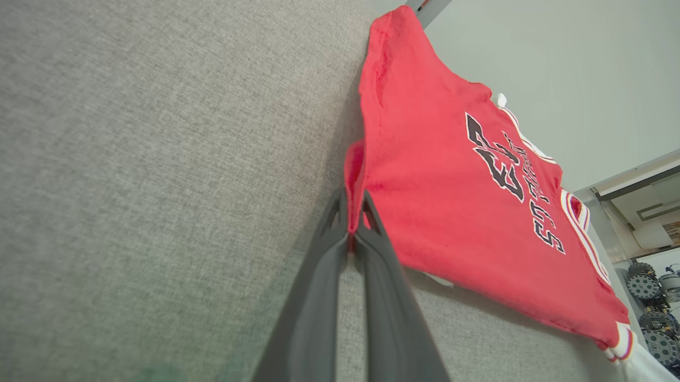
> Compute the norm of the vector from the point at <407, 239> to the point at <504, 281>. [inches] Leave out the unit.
3
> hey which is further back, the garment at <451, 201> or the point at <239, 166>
garment at <451, 201>
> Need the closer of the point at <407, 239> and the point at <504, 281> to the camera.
point at <407, 239>
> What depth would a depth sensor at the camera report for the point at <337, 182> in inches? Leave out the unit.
5
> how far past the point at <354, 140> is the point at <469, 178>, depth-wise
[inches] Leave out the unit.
2
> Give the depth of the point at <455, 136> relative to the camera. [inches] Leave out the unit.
9
